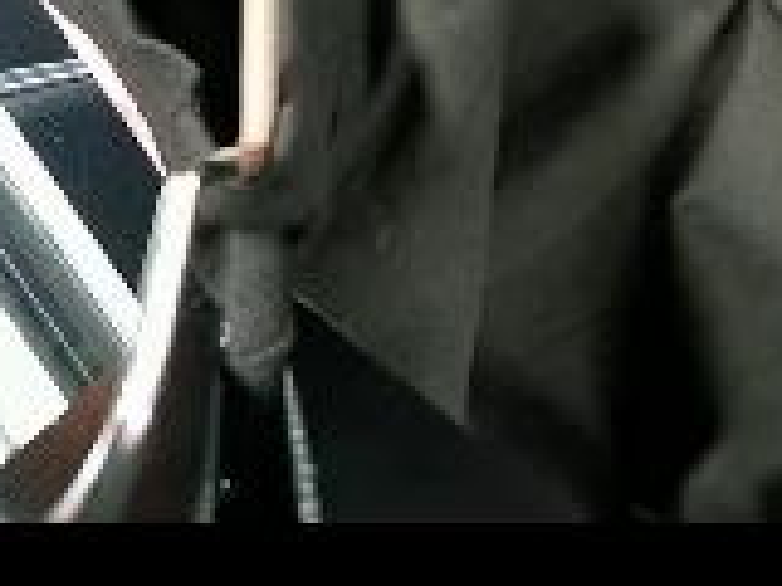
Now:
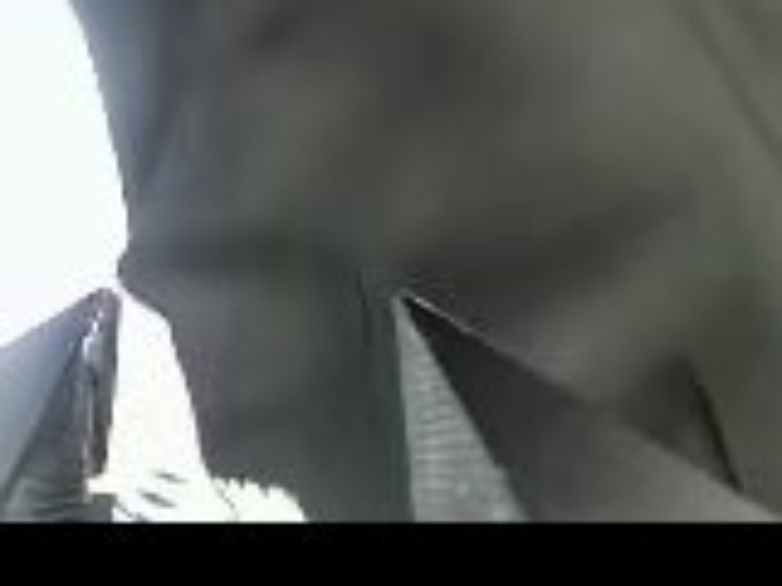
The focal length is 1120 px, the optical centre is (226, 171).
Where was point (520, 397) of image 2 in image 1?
on the gripper
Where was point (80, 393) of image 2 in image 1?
on the gripper
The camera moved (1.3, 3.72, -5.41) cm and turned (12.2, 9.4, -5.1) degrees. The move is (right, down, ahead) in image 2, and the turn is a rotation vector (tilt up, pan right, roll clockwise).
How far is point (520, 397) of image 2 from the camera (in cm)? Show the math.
Match in image 1: it moves with the camera, so can't triangulate
Depth ~ 12.5 cm
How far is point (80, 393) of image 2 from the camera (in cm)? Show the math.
Match in image 1: it moves with the camera, so can't triangulate
Depth ~ 14.3 cm
